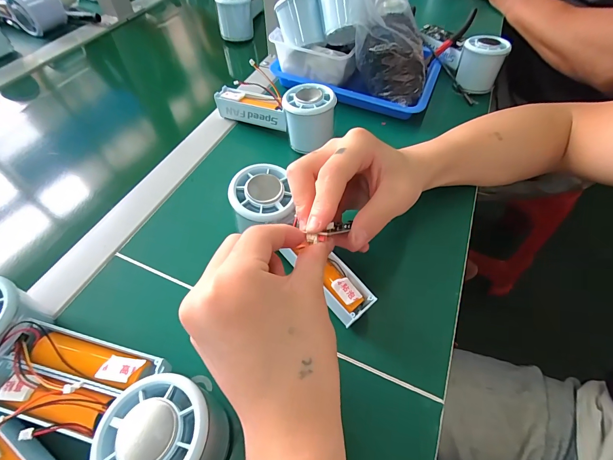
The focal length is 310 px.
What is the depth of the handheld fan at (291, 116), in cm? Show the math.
Edge pixels: (216, 105), (337, 99)
Actual size ≈ 14.2 cm
Size in the image = √((337 - 216)² + (105 - 99)²) = 121 px
Distance = focal length × actual size / size in the image = 310 × 14.2 / 121 = 36.4 cm
